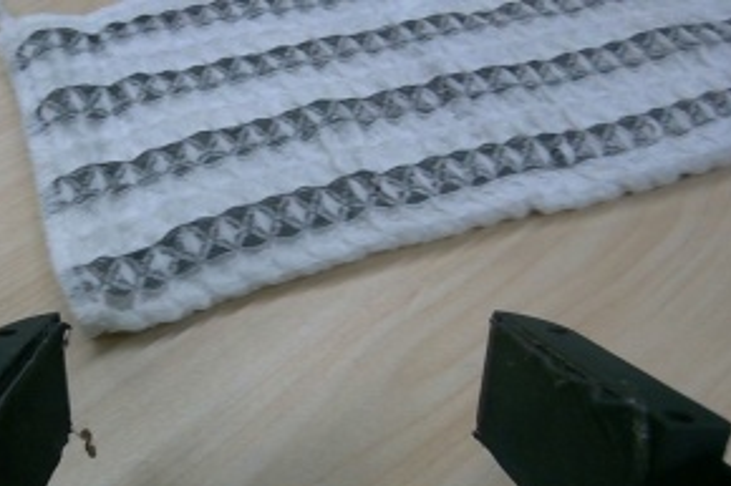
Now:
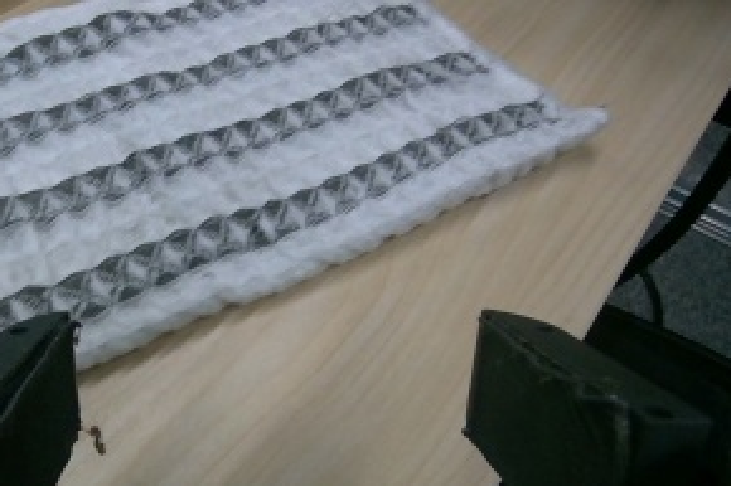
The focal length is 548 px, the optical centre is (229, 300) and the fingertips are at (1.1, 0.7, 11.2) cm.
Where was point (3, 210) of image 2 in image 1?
[327, 110]
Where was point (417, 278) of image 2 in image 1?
[710, 216]
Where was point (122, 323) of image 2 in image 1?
[446, 210]
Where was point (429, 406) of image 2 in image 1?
[730, 326]
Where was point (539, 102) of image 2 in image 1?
out of view
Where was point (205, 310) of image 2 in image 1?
[515, 212]
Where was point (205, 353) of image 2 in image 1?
[508, 251]
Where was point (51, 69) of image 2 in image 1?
[349, 4]
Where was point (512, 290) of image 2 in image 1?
out of view
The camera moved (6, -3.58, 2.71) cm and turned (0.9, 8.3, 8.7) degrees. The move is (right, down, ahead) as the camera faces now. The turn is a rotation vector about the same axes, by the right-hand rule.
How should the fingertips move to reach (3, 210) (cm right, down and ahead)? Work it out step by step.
Match in image 1: (327, 110)
Lens distortion: small
Without the rotation = (327, 110) rotated by (-0.9, -8.3, -8.7) degrees = (218, 115)
Disparity in x = 218 - 3 = 215 px
Pixels from centre = 218 - 229 = -11 px
Depth = (focal length * move right - pixels from centre * move ahead) / disparity = (548 * 6 - (-11) * 2.71) / 215 = (3288 - (-29.81)) / 215 = 3317.81 / 215 = 15.4 cm
Right of the camera = (x - centre x) * depth / focal length = (3 - 229) * 15.4 / 548 = -6.4 cm
Down from the camera = (y - centre y) * depth / focal length = (210 - 300) * 15.4 / 548 = -2.5 cm
From the fingertips = (right, down, depth) - fingertips = (-6.4, -2.5, 15.4) - (1.1, 0.7, 11.2) = (-7.5, -3.2, 4.2) cm
Would the fingertips close on that exact spot? no
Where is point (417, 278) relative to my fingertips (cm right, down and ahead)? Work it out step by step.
Match in image 1: (710, 216)
Lens distortion: small
Without the rotation = (710, 216) rotated by (-0.9, -8.3, -8.7) degrees = (569, 174)
Disparity in x = 569 - 417 = 152 px
Pixels from centre = 569 - 229 = 340 px
Depth = (focal length * move right - pixels from centre * move ahead) / disparity = (548 * 6 - 340 * 2.71) / 152 = (3288 - 921.4) / 152 = 2366.6 / 152 = 15.6 cm
Right of the camera = (x - centre x) * depth / focal length = (417 - 229) * 15.6 / 548 = 5.4 cm
Down from the camera = (y - centre y) * depth / focal length = (278 - 300) * 15.6 / 548 = -0.6 cm
From the fingertips = (right, down, depth) - fingertips = (5.4, -0.6, 15.6) - (1.1, 0.7, 11.2) = (4.3, -1.3, 4.4) cm
Would the fingertips close on that exact spot? no
